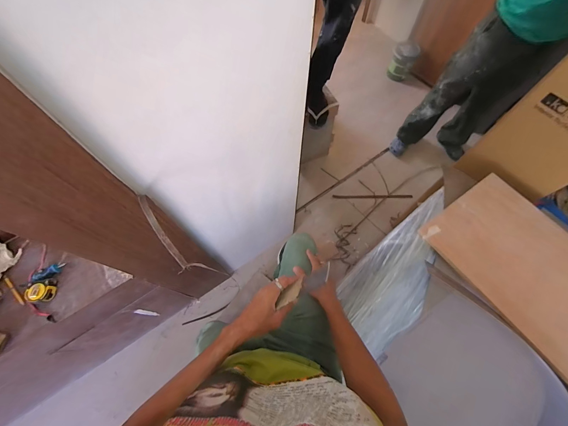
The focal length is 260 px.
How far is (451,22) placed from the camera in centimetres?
169.2

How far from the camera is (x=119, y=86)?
0.385 metres

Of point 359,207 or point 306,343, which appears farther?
point 359,207

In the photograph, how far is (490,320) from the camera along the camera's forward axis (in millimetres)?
698

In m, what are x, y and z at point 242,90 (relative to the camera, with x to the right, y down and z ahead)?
(-0.084, -0.250, 0.536)

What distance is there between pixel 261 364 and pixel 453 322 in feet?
1.948

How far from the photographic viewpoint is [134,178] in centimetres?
51.3

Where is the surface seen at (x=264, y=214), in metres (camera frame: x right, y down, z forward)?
(-0.081, 0.008, 1.060)

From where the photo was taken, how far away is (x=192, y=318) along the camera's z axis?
4.496 ft

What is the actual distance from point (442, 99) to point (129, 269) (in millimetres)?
1594

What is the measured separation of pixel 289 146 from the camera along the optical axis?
0.764 m

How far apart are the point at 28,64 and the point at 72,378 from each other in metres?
1.411

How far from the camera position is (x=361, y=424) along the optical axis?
0.985 ft

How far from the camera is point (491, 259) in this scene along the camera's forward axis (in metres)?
0.741

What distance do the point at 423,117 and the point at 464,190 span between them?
860 mm

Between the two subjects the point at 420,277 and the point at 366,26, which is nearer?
the point at 420,277

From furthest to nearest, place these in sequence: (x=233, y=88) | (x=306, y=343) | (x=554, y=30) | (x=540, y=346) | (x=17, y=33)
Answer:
1. (x=554, y=30)
2. (x=540, y=346)
3. (x=306, y=343)
4. (x=233, y=88)
5. (x=17, y=33)

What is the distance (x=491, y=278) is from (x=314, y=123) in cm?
96.8

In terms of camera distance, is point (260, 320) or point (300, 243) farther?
point (300, 243)

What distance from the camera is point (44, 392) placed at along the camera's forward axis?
3.591 feet

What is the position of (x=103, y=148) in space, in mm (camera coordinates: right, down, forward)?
(-296, -106, 429)

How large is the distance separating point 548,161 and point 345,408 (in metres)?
0.911

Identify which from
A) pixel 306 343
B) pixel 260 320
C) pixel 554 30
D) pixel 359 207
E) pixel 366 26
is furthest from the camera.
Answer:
pixel 366 26
